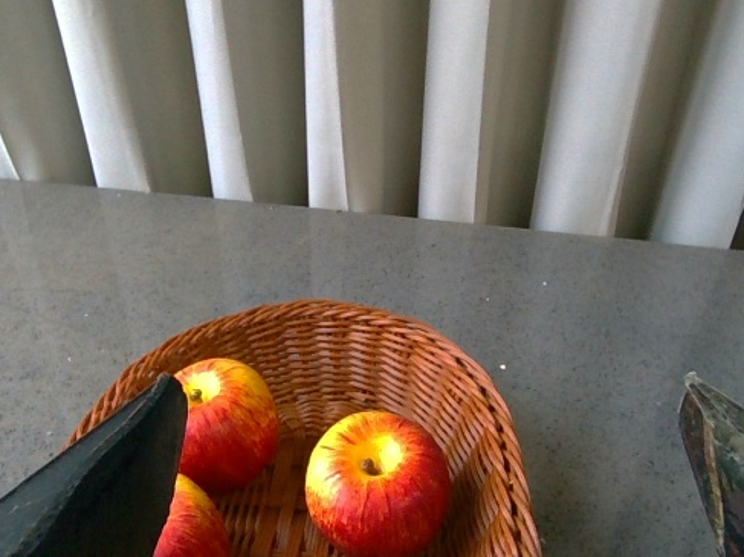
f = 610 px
the red apple at column 378, row 481 lateral position vs fingertips (cm; count right as positive):
-0.6
fingertip-to-wicker basket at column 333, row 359 distance (cm):
32.2
hand-cam up/down offset from the gripper's centerline to the red apple at column 378, row 481 (cm; count down as positive):
15.8
